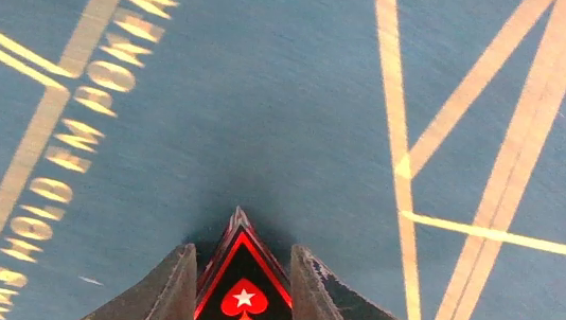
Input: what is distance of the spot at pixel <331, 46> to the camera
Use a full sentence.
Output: Measured from the camera, the spot at pixel <331, 46> is 135 millimeters away.
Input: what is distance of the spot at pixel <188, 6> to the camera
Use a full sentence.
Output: Measured from the camera, the spot at pixel <188, 6> is 126 millimeters away.
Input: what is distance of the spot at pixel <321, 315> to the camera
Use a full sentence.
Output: Measured from the camera, the spot at pixel <321, 315> is 89 millimeters away.
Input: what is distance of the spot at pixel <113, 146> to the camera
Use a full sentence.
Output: Measured from the camera, the spot at pixel <113, 146> is 133 millimeters away.
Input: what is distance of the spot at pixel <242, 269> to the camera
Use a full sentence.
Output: Measured from the camera, the spot at pixel <242, 269> is 141 millimeters away.
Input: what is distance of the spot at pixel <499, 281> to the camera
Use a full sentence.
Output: Measured from the camera, the spot at pixel <499, 281> is 171 millimeters away.
